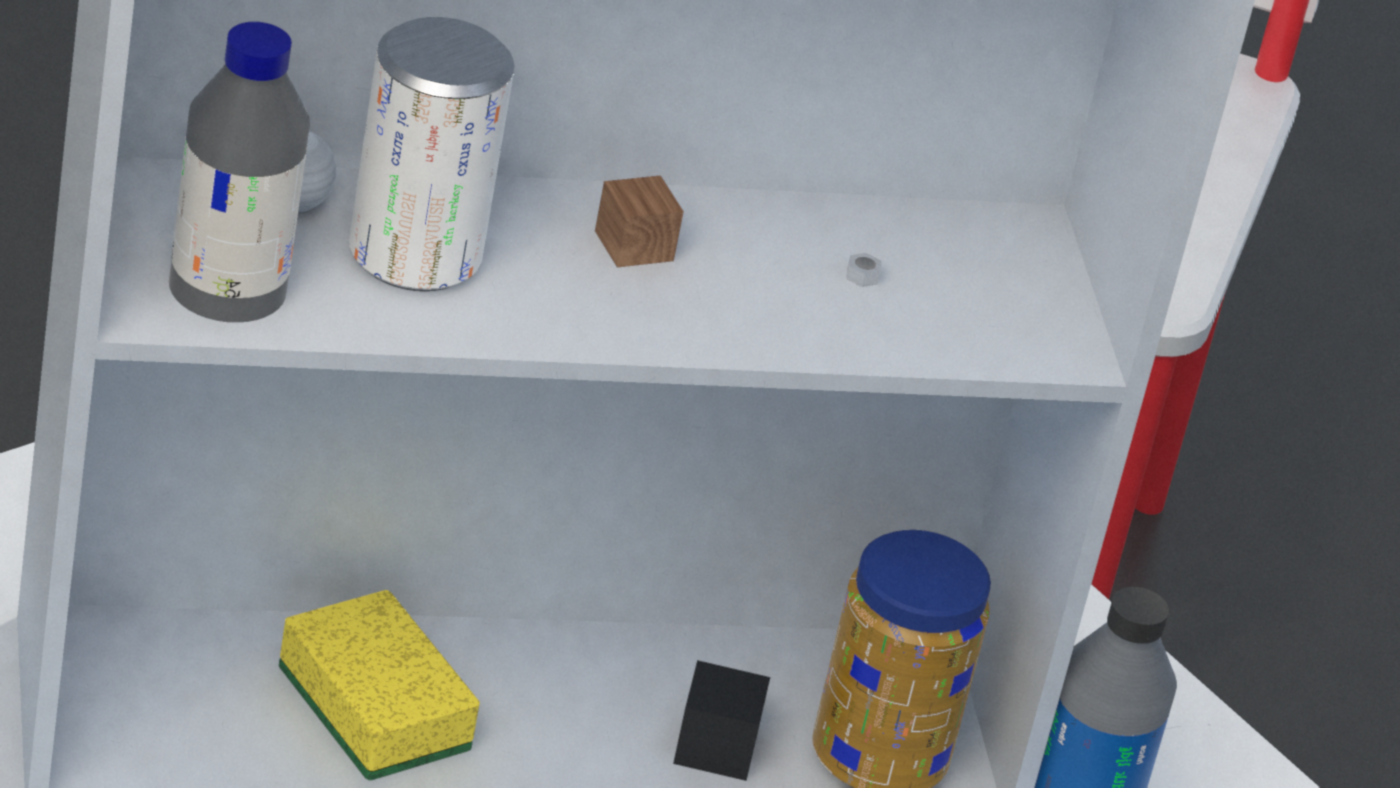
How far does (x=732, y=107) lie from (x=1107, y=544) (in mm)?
1359

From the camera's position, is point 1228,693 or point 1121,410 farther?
point 1228,693

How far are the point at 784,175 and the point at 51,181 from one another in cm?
194.3

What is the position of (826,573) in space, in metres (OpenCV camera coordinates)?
(0.069, 0.098, 2.582)

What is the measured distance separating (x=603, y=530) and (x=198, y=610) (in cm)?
22.2

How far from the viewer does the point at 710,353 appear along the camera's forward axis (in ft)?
7.526

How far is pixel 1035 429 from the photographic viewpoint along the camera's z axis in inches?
97.69

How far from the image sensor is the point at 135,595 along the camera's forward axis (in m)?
2.522

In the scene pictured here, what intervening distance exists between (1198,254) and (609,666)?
3.908 ft

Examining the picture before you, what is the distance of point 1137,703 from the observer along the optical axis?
7.998ft

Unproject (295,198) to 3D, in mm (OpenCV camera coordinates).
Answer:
(-191, -93, 2228)

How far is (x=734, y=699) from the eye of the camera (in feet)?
8.156

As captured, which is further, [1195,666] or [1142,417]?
[1195,666]

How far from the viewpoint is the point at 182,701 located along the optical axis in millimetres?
2474

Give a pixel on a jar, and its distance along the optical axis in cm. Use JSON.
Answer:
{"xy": [902, 661], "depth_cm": 244.1}

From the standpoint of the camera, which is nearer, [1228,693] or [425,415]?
[425,415]

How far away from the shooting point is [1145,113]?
2316mm

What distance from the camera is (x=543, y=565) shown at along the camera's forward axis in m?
2.550

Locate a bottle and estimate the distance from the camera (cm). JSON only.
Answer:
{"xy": [1113, 700], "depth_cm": 243.7}
